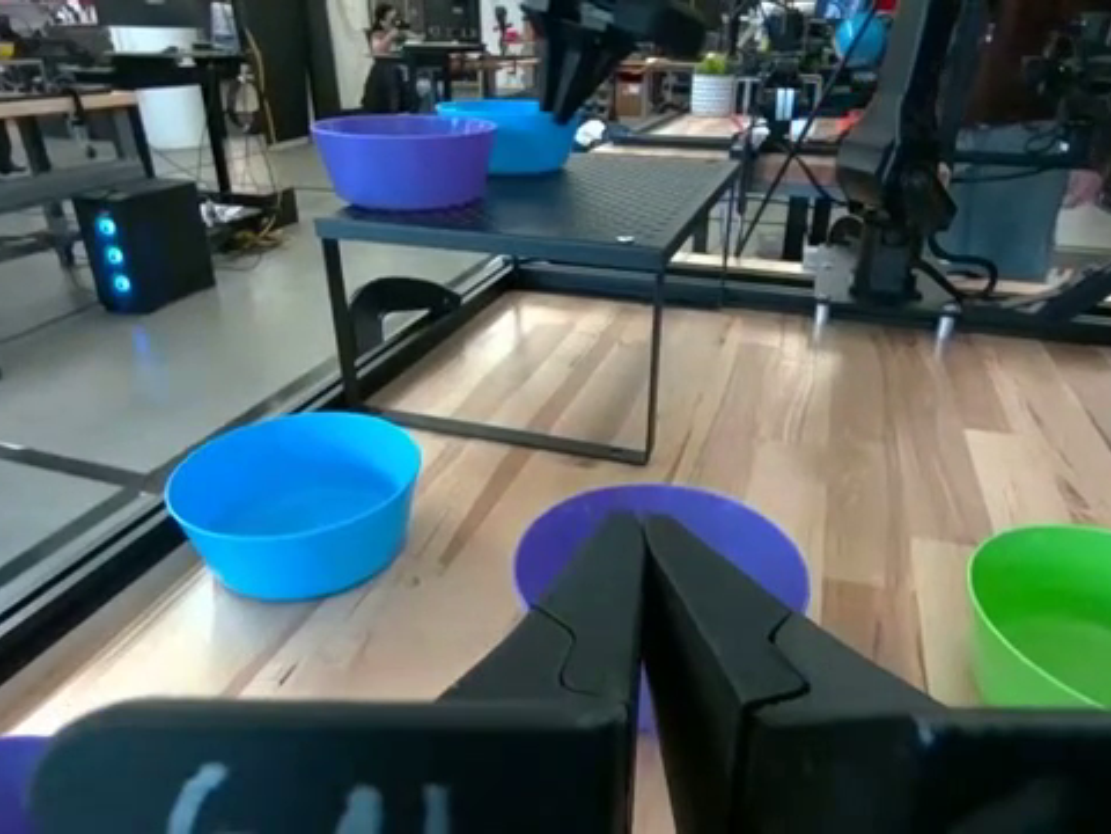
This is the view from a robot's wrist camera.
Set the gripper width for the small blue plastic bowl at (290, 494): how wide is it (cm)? 11
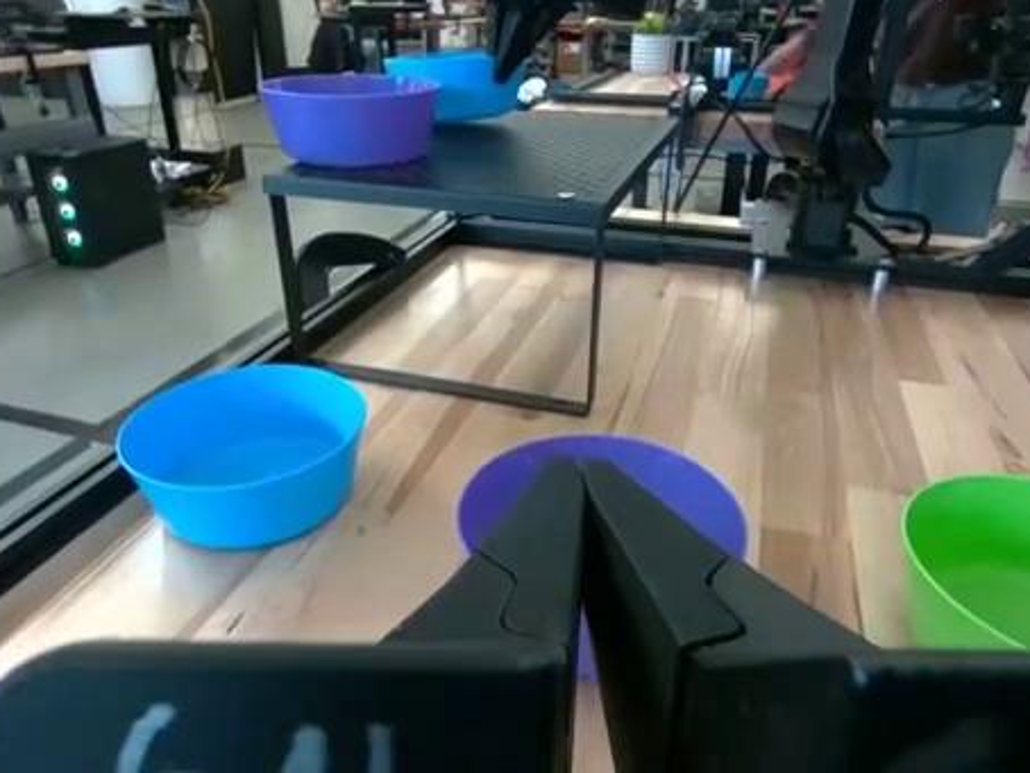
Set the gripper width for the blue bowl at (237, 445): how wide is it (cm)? 11
